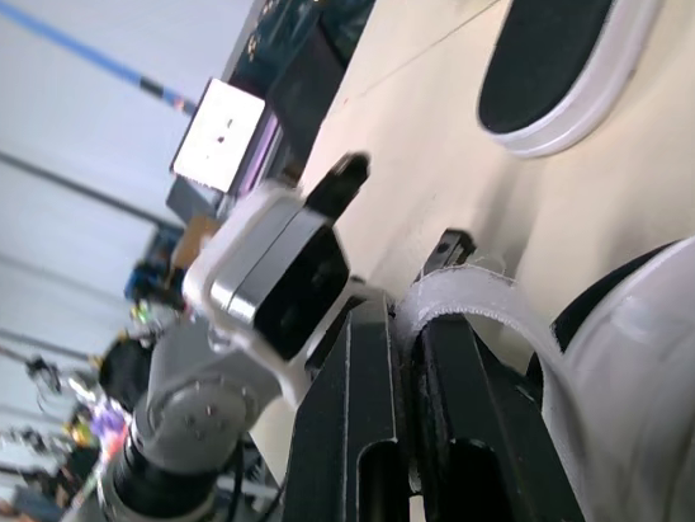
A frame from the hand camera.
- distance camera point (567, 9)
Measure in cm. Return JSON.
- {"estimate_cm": 22.2}
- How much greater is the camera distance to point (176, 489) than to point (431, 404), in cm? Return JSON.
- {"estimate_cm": 19.0}
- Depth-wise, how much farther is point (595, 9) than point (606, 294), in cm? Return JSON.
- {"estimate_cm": 6.8}
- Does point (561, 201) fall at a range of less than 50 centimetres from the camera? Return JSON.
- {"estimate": true}
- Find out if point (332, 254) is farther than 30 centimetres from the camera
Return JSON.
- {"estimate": false}
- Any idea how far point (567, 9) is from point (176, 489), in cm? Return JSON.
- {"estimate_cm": 30.2}
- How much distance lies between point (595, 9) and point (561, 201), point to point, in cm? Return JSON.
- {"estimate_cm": 8.1}
